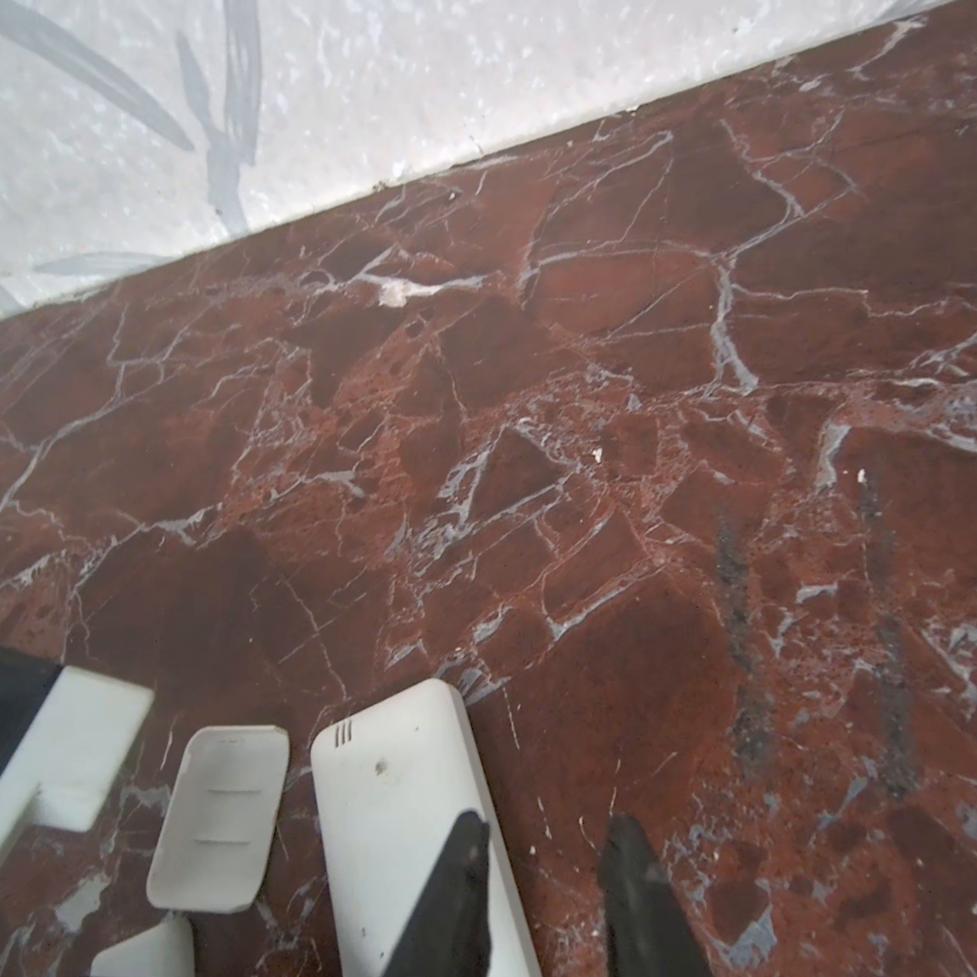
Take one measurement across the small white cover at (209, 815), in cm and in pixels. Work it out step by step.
Actual size ≈ 4.0 cm
Edges: (169, 806), (273, 830)
Apparent size = √((273 − 169)² + (830 − 806)²) = 107 px
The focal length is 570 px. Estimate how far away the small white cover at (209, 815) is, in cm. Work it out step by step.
Distance from the camera = focal length × actual size ÷ apparent size = 570 × 4.0 ÷ 107 = 21.3 cm
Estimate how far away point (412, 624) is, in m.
0.232
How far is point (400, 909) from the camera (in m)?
0.170
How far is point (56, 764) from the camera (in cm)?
12.7
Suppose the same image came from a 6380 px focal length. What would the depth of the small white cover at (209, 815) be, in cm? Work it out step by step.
Distance from the camera = focal length × actual size ÷ apparent size = 6380 × 4.0 ÷ 107 = 238.5 cm
